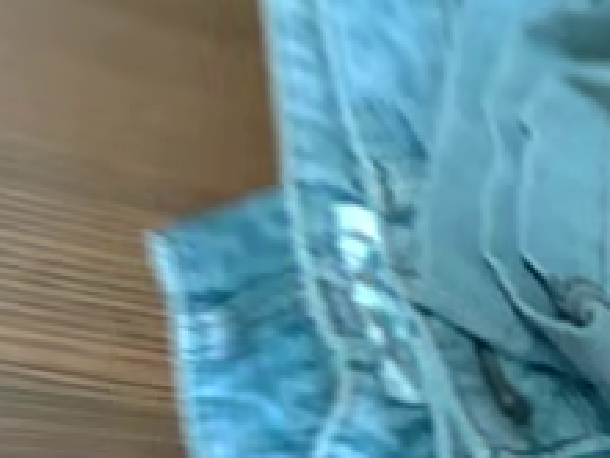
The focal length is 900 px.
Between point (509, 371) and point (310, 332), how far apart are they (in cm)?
5.2

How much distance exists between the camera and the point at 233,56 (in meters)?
0.250

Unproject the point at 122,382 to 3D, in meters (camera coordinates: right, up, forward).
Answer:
(-0.047, -0.040, 0.237)

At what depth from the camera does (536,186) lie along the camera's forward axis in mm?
233

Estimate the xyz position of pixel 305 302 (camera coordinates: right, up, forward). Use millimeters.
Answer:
(0, -18, 225)

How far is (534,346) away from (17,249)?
0.134m

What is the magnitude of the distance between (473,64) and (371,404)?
0.092m

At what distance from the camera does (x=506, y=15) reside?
23.9cm

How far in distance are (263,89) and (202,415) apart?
90 mm

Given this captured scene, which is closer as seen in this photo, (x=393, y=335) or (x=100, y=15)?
(x=393, y=335)

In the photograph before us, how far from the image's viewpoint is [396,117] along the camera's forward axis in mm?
232

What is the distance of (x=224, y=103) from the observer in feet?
0.816

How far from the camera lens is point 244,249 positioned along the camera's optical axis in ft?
0.754

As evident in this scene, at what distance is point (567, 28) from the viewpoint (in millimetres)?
240

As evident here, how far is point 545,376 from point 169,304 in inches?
3.96

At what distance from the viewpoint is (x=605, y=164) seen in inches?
9.37

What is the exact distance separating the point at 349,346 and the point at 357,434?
0.021 meters

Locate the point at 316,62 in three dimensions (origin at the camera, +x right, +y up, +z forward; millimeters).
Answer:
(3, 43, 234)

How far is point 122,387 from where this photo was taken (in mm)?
237
